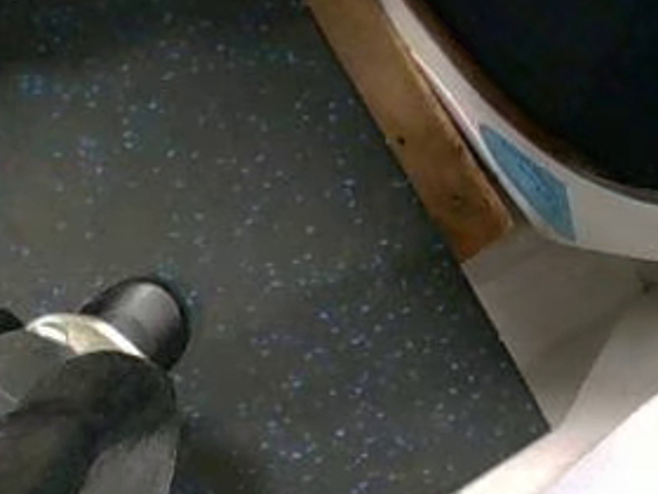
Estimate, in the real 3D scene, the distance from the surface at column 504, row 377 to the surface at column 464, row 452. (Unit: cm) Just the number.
6.1

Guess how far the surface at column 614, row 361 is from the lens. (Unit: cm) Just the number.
75.3

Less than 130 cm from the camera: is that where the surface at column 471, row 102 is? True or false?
True

